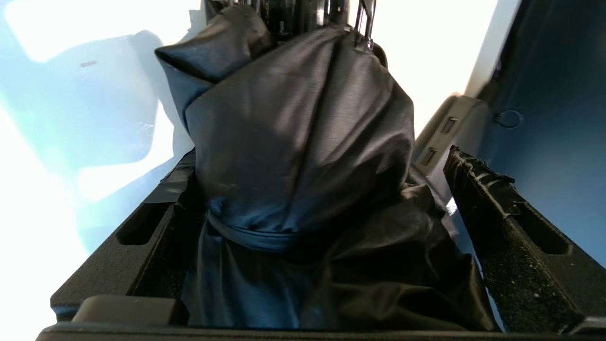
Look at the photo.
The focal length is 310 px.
Comparing the surface at [410, 62] with the surface at [145, 33], the nearer to the camera is the surface at [145, 33].
Comparing the surface at [80, 175] with the surface at [426, 82], the nearer to the camera is the surface at [80, 175].
Comparing the surface at [230, 163] with the surface at [126, 126], the nearer to the camera is the surface at [230, 163].
The range from the camera to the surface at [123, 30] is 8.5 centimetres.
The surface at [230, 163] and the surface at [410, 62] sit about 13.2 centimetres from each other.
In the real scene, the surface at [145, 33] and the surface at [123, 30] are separated by 0.6 centimetres, point to point.
